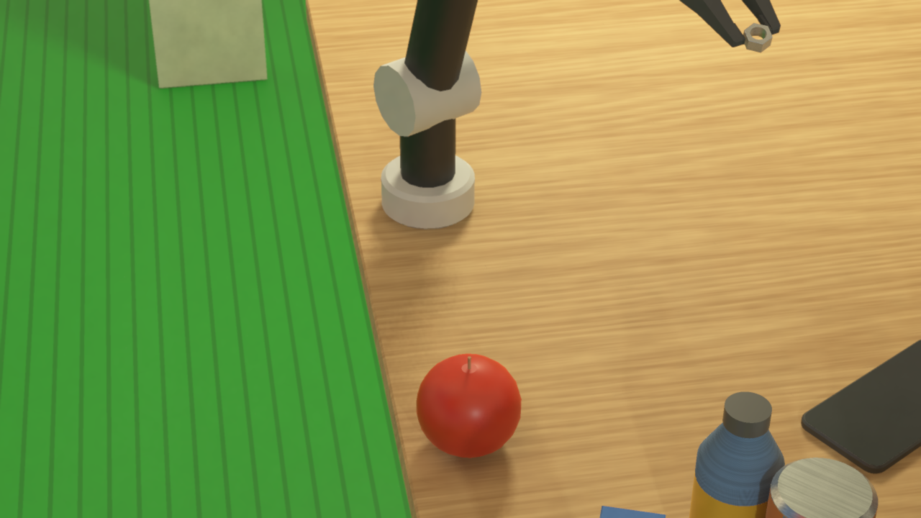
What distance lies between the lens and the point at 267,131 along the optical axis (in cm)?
295.1

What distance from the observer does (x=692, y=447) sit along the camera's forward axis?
4.073 ft

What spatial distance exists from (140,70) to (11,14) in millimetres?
364

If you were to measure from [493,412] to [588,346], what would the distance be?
0.172m

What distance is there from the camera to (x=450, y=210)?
1.456m

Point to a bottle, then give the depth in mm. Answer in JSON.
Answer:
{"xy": [737, 462], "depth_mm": 1058}

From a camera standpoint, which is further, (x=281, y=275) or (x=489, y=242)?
(x=281, y=275)

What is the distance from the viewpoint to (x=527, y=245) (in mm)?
1447

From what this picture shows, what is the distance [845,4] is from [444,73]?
62.5 centimetres

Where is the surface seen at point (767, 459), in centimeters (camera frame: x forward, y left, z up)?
(106.1, -19.6, -12.8)

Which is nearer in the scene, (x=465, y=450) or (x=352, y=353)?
(x=465, y=450)

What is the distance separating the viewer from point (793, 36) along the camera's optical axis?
1.754m

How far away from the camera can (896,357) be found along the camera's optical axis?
4.311 ft

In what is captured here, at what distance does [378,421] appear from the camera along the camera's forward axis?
233.3cm

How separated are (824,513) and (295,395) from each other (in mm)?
1438

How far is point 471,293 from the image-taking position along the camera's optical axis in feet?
4.567

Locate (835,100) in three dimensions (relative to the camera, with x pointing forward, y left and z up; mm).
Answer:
(1649, -371, 157)

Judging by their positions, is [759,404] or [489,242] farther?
[489,242]
